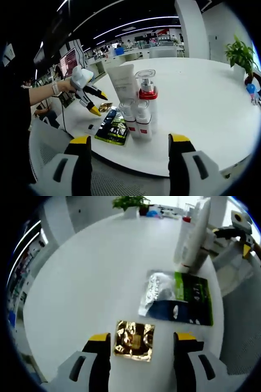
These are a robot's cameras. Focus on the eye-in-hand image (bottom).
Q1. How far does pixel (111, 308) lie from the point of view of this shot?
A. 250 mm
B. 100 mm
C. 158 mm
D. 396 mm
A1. C

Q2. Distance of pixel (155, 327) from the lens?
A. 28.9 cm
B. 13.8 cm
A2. B

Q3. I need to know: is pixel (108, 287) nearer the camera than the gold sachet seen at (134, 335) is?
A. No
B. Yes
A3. A

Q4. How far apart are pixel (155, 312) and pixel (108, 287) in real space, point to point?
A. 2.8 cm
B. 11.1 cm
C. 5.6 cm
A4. B

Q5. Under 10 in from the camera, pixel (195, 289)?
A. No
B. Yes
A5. B

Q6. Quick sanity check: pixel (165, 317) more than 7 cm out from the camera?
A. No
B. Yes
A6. B

